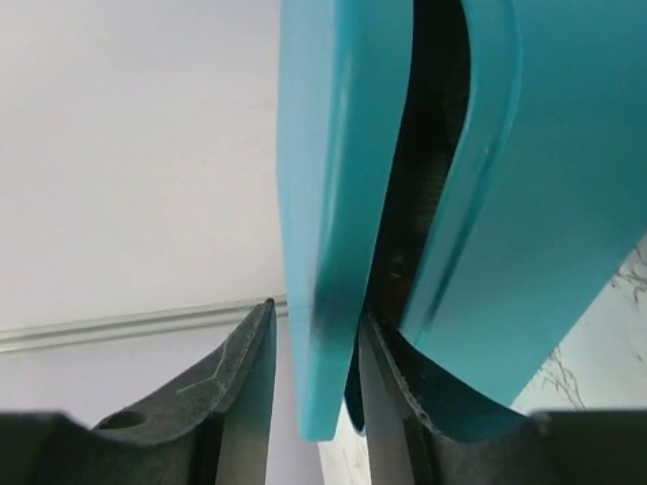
Guess how far the spot at [644, 54] is from the lens. Report lengths in centimeters.
9.8
Figure out whether the spot at [210, 96] or the spot at [326, 263] is nearer the camera.
spot at [326, 263]
distance from the spot at [45, 264] to the spot at [210, 96] (centimeters)?
34.7
Any idea how far the spot at [644, 54] is from the spot at [510, 153] (centimeters)?
3.0
The spot at [45, 264] or the spot at [498, 30], farther from camera?
spot at [45, 264]
What distance separates the spot at [510, 153] from the camera (centimeters)?
10.3
What's the camera depth reading for the spot at [444, 193] (centimeters)?
11.2
